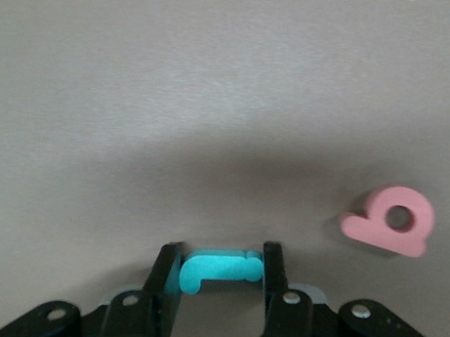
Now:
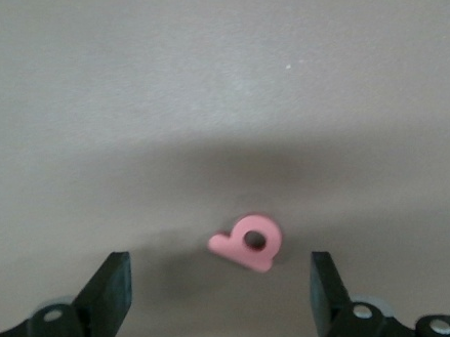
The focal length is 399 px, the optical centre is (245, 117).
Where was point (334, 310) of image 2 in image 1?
on the gripper
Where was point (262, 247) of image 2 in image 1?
[411, 226]
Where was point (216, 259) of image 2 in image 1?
[351, 247]
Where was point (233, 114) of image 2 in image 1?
[351, 66]
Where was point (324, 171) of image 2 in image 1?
out of view
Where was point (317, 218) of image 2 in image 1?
out of view
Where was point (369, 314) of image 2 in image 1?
on the gripper
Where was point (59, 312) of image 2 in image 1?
on the gripper
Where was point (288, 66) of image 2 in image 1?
[411, 1]
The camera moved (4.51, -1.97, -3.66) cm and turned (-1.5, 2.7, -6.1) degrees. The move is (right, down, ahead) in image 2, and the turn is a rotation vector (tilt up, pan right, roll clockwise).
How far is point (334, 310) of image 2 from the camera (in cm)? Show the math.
Same point in image 1: it moves with the camera, so can't triangulate
Estimated depth: about 11.6 cm
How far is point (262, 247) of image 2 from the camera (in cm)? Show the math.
Same point in image 1: (411, 226)
Lens distortion: small
Without the rotation = (411, 226) rotated by (1.5, -2.7, 6.1) degrees = (377, 229)
Parallax in x = 377 - 262 = 115 px
Pixels from centre = 377 - 245 = 132 px
Depth = (focal length * move right - pixels from centre * move ahead) / parallax = (399 * 4.51 - 132 * (-3.66)) / 115 = (1799.49 - (-483.12)) / 115 = 2282.61 / 115 = 19.8 cm
